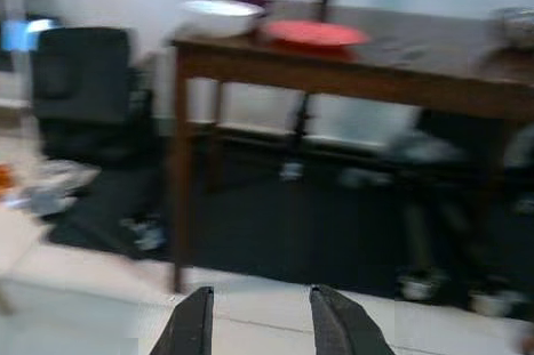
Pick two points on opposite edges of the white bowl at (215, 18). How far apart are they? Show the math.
True span: about 13.5 cm
Edges: (188, 18), (255, 18)
Span in pixels = 255 - 188 = 67 px
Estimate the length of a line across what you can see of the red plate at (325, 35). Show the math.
True span: about 20.2 cm
Edges: (265, 28), (366, 41)
Span in pixels = sqrt((366 - 265)^2 + (41 - 28)^2) = 102 px
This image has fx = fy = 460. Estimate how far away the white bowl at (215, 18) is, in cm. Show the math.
Distance = focal length * true span / span in pixels = 460 * 13.5 / 67 = 92.7 cm
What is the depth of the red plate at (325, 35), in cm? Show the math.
Distance = focal length * true span / span in pixels = 460 * 20.2 / 102 = 91.1 cm
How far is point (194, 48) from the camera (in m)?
0.881
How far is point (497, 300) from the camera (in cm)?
109.1
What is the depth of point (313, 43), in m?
0.875
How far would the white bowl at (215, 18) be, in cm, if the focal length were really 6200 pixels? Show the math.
Distance = focal length * true span / span in pixels = 6200 * 13.5 / 67 = 1249.3 cm
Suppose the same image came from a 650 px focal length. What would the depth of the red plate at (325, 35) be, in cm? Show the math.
Distance = focal length * true span / span in pixels = 650 * 20.2 / 102 = 128.7 cm
